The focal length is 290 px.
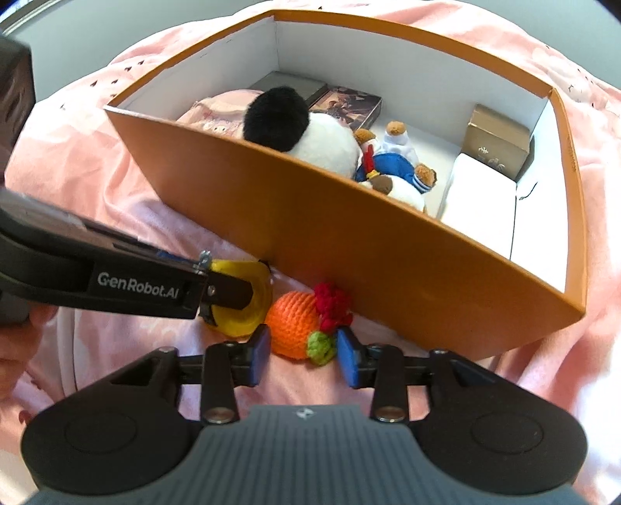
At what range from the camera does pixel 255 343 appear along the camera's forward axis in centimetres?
10.3

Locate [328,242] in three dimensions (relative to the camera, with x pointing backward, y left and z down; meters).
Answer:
(-0.139, -0.011, -0.009)

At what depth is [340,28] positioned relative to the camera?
220mm

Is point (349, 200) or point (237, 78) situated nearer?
point (349, 200)

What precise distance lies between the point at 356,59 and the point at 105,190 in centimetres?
29.2

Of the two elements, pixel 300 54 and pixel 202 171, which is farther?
pixel 300 54

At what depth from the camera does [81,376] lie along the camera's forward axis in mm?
154

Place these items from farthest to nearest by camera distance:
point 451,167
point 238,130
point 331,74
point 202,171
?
point 331,74, point 451,167, point 238,130, point 202,171

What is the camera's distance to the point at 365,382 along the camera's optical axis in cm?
8.9

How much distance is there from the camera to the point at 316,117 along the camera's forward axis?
0.164m

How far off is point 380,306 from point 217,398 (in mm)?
120

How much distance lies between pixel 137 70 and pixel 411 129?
0.421 m

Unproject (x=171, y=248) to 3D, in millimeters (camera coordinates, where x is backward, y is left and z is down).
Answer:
(-213, 105, -10)

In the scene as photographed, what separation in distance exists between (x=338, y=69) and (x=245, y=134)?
0.190 metres

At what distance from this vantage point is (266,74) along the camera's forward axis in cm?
28.9

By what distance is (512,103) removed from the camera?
184 mm

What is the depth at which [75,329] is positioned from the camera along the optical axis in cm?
16.6

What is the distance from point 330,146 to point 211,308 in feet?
0.399

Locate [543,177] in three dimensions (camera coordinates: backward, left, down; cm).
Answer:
(-14.0, -16.1, -5.6)

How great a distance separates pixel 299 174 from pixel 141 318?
0.159m

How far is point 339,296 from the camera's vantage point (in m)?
0.167

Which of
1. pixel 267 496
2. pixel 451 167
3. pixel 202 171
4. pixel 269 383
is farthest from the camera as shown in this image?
pixel 451 167
